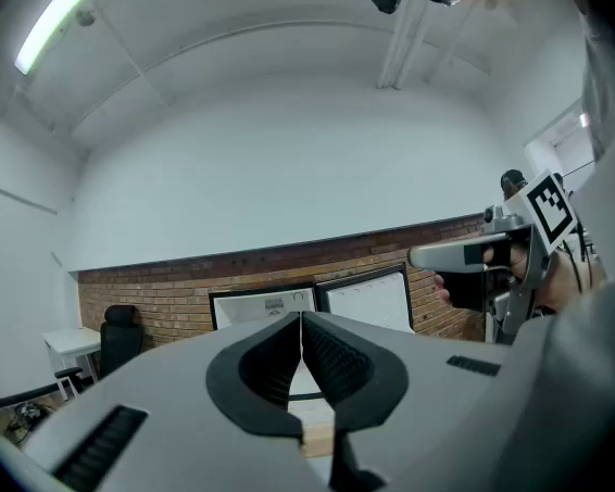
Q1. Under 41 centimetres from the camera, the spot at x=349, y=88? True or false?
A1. False

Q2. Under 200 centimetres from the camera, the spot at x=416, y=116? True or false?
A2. True

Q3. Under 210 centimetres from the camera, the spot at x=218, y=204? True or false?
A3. True

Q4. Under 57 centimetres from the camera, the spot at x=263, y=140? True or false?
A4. False

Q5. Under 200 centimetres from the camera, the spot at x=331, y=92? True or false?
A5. True

